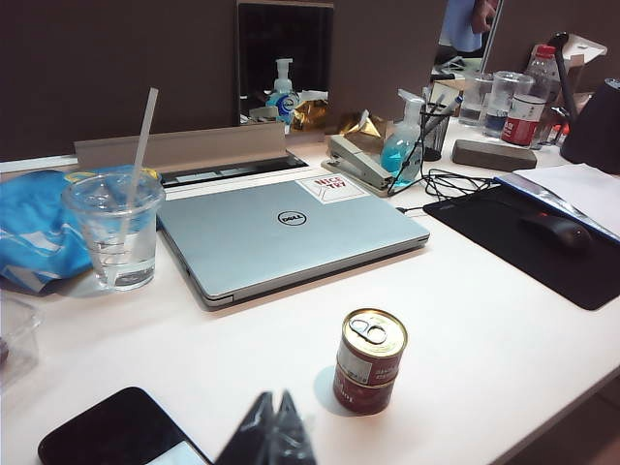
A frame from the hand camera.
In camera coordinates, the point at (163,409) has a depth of 14.4 inches.
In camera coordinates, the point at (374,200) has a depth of 27.0 inches.
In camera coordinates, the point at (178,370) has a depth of 15.7 inches.
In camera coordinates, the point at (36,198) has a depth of 22.8 inches.
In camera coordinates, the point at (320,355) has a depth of 17.0 inches.
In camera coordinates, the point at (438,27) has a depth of 39.9 inches.
